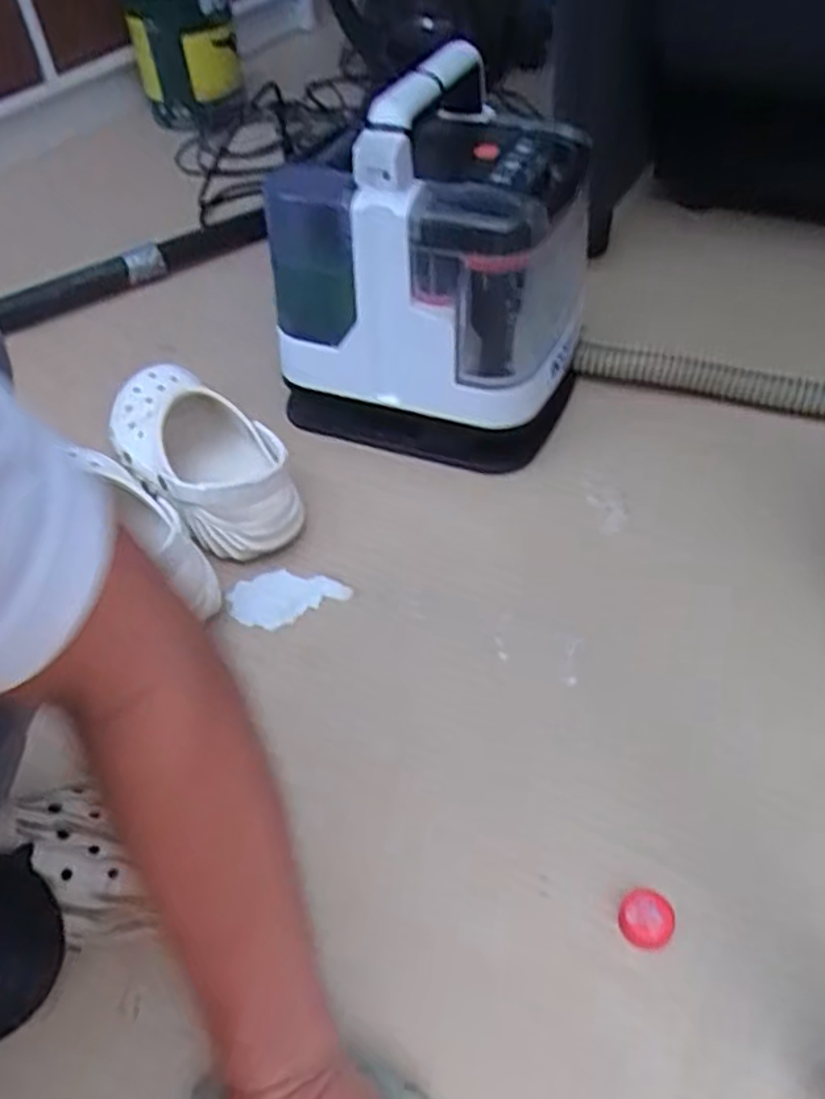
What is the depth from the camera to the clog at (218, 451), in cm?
69.1
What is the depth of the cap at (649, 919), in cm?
45.7
